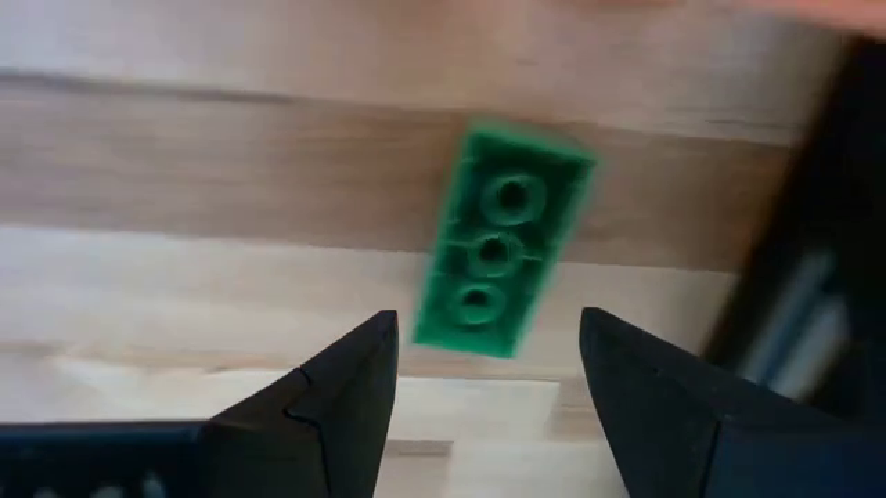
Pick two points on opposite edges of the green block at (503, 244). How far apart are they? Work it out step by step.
Physical size ≈ 3.4 cm
Opposite edges: (440, 227), (556, 259)
Size in pixels = √((556 − 440)² + (259 − 227)²) = 120 px
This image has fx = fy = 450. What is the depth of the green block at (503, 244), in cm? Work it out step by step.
Depth = focal length × physical size / size in pixels = 450 × 3.4 / 120 = 12.8 cm
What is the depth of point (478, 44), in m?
0.11
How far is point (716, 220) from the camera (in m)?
0.14
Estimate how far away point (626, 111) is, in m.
0.12
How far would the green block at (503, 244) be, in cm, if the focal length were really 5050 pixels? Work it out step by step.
Depth = focal length × physical size / size in pixels = 5050 × 3.4 / 120 = 143.1 cm
